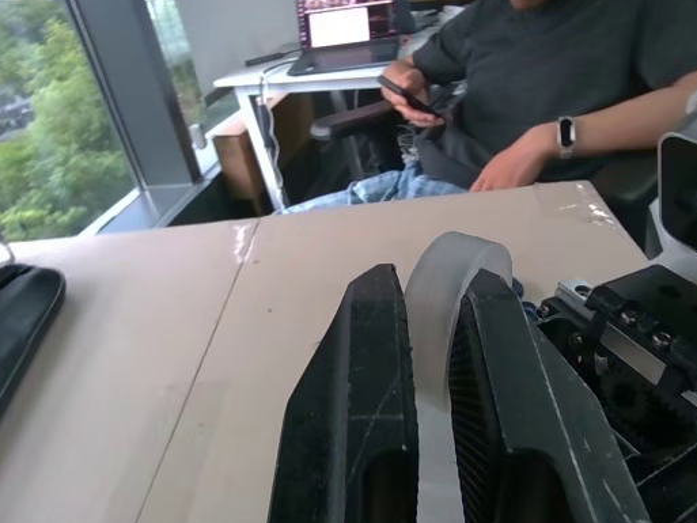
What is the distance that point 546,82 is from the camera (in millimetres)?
907

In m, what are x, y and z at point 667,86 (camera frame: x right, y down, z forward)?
(0.501, -0.276, 0.816)

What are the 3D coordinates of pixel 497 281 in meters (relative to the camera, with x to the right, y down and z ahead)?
(0.024, 0.003, 0.086)

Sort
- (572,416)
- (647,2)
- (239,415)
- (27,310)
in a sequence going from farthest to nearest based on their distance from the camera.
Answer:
(647,2) > (27,310) > (239,415) > (572,416)

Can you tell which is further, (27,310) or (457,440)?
(27,310)

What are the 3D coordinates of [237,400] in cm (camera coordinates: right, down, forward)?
(-8.2, 10.2, 40.3)

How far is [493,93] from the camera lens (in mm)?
972

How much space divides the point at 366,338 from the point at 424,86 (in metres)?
1.075

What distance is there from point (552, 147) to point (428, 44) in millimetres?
434

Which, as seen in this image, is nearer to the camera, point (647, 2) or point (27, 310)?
point (27, 310)

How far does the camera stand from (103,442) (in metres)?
0.394

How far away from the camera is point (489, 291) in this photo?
0.273 feet

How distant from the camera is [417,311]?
0.091 m

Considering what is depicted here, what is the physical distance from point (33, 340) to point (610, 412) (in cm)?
50.4

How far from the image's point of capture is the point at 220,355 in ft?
1.483

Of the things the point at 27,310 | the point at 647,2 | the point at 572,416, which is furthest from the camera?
the point at 647,2

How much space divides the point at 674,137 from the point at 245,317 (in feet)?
1.343

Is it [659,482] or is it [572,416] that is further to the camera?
[659,482]

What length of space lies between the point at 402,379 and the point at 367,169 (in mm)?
1188

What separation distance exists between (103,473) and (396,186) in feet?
2.429

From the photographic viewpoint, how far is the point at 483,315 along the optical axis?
77 mm

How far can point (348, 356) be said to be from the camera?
7.0 centimetres

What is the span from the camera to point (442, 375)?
0.289ft
